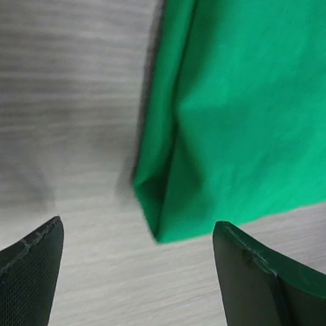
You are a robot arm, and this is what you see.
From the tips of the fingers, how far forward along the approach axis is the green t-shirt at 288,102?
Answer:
5.4 cm
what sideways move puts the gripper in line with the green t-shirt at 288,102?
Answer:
7.2 cm right
